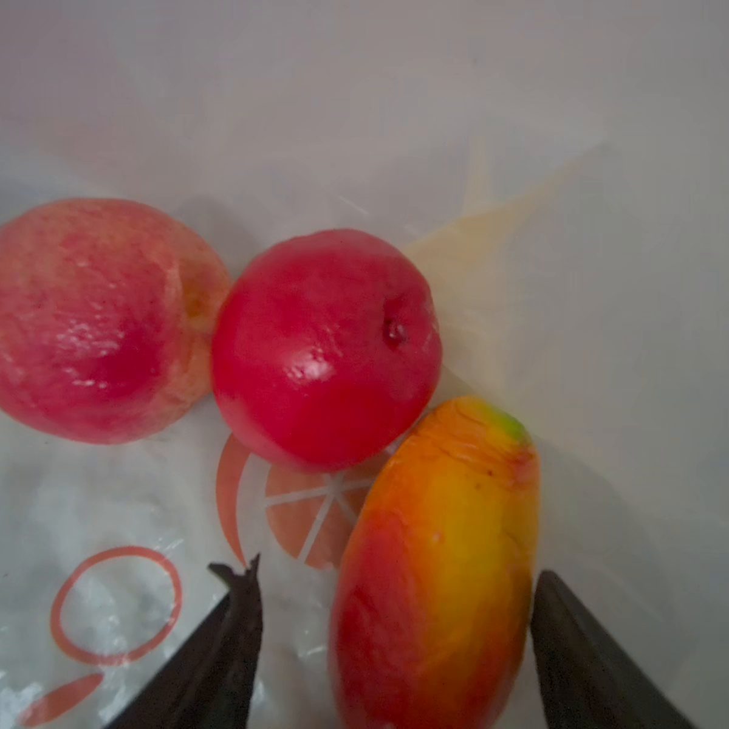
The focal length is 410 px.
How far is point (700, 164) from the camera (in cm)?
20.2
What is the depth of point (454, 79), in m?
0.206
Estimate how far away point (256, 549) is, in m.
0.127
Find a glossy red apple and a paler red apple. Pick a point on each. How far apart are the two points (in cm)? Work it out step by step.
Glossy red apple: pixel (324, 351), depth: about 9.5 cm
Paler red apple: pixel (90, 321), depth: about 9.3 cm
Gap in the image plane: about 5.3 cm
Depth gap = 9.5 - 9.3 = 0.2 cm
Straight-line distance = sqrt(gap in the image plane^2 + depth gap^2) = sqrt(5.3^2 + 0.2^2) = 5.3 cm
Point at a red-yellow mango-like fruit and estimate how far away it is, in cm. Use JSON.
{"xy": [443, 554], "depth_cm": 8.6}
